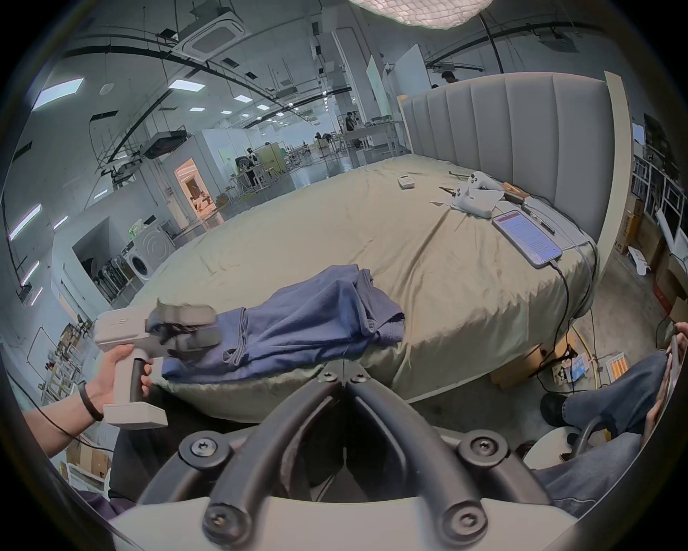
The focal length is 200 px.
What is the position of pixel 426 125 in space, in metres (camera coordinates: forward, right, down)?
(0.752, 0.397, -0.725)

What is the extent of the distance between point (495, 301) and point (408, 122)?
1.148 m

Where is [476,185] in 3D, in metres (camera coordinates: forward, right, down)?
(0.477, 0.390, -0.265)

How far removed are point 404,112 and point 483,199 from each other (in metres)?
0.895

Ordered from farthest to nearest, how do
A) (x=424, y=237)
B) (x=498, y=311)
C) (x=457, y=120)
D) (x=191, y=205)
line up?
(x=191, y=205) > (x=457, y=120) > (x=424, y=237) > (x=498, y=311)

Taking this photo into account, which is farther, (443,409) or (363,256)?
(443,409)

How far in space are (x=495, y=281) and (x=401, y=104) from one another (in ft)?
3.911

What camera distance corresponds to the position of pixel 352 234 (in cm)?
47.5

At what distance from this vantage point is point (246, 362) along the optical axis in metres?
0.263

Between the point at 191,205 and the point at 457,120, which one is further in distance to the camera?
the point at 191,205

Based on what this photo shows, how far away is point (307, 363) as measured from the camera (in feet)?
0.800

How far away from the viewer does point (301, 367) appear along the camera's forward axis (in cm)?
24.8

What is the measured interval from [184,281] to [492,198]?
1.044 metres

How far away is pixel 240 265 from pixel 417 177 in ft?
2.256

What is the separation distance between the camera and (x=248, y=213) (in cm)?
106.6

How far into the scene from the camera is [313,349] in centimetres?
24.8

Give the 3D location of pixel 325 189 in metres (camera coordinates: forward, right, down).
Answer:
(0.906, -0.090, -0.407)

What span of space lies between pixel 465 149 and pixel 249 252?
0.858 meters

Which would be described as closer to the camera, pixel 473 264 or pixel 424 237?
pixel 473 264

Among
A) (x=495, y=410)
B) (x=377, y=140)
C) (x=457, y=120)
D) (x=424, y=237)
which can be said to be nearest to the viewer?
(x=424, y=237)

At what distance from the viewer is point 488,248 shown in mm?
303

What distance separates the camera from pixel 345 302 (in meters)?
0.259

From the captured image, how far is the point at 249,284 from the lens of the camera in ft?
1.471
